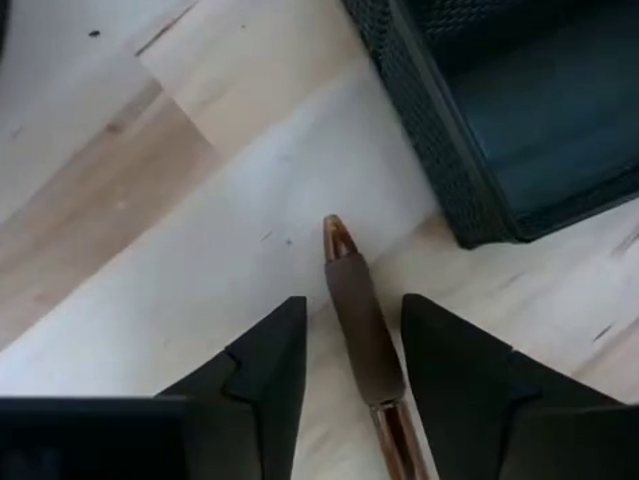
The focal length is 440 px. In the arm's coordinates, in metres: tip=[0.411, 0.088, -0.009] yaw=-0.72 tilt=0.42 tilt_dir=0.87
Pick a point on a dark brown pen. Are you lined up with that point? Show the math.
Dark brown pen: at (347, 298)
Where the gripper would land: (358, 316)
Error right in the image ≈ -0.002 m
Error up in the image ≈ 0.006 m
Image right, in the arm's axes = (cos(yaw), sin(yaw)) = (cos(-0.72), sin(-0.72)) = (0.752, -0.659)
Image up, in the arm's axes = (-sin(yaw), cos(yaw)) = (0.659, 0.752)
Move = error right × image right + error up × image up = -0.002 × (0.752, -0.659) + 0.006 × (0.659, 0.752) = (0.002, 0.006) m
New position = tip + move = (0.411, 0.088) + (0.002, 0.006) = (0.413, 0.094) m
Distance to move = √(0.002² + 0.006²) = 0.006 m
Lined up (within 0.02 m)? 0.006 < 0.02, so yes
